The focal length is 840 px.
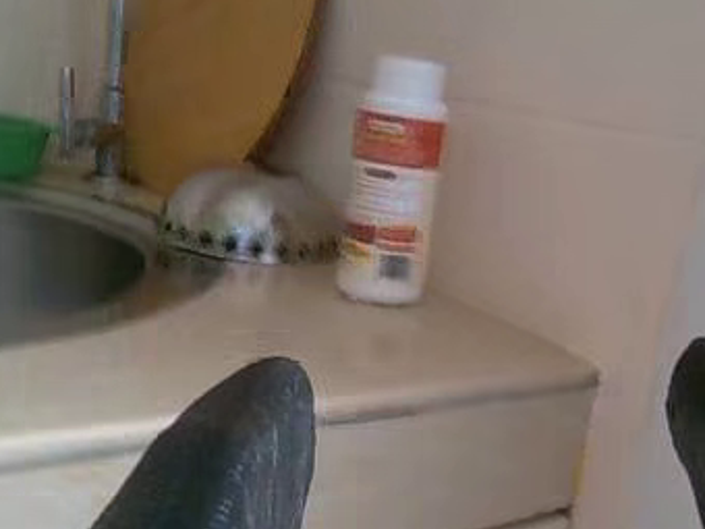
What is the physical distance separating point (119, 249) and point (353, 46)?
0.213 metres

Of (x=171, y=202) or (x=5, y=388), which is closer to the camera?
(x=5, y=388)

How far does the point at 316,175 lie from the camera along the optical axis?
62.9cm

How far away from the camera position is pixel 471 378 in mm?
375

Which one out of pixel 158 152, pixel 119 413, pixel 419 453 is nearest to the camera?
pixel 119 413

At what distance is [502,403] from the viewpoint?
14.94 inches

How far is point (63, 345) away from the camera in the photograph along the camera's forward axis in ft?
1.141

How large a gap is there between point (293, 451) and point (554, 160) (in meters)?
0.389

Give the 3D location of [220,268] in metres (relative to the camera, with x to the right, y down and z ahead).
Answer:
(-0.078, 0.003, 0.514)

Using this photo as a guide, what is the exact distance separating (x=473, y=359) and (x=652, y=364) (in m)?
0.087

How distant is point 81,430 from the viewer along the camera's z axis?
277 mm

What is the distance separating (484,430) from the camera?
376 mm

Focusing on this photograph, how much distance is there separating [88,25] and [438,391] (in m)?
0.587

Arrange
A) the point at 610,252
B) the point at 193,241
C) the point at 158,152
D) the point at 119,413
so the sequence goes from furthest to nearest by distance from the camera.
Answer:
1. the point at 158,152
2. the point at 193,241
3. the point at 610,252
4. the point at 119,413

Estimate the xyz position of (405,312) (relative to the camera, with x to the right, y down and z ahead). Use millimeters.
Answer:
(30, 26, 467)

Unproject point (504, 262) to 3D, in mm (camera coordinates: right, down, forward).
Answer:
(88, -1, 479)

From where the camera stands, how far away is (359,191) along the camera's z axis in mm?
470

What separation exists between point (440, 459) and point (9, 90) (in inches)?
23.10

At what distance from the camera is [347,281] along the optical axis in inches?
18.82

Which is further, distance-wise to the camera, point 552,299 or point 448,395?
point 552,299

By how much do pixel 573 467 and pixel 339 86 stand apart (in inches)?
12.82

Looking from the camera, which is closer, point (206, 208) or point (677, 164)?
point (677, 164)

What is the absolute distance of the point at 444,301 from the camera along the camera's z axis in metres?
0.501
